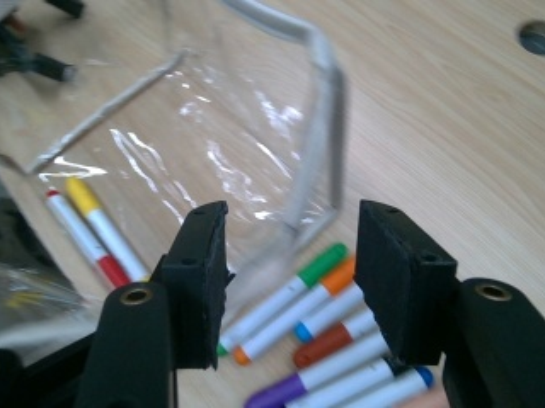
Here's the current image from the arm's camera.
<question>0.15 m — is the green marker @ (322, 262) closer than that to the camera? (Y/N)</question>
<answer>N</answer>
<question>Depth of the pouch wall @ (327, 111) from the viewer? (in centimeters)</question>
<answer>I'd estimate 13.7 cm.</answer>
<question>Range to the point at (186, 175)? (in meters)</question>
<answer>The depth is 0.351 m.</answer>
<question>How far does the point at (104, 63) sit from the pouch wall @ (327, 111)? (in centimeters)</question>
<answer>Approximately 36.0 cm.</answer>
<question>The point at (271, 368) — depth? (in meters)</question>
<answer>0.289 m or so.</answer>
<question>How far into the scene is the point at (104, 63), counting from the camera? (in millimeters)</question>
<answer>I'd estimate 405 mm.</answer>
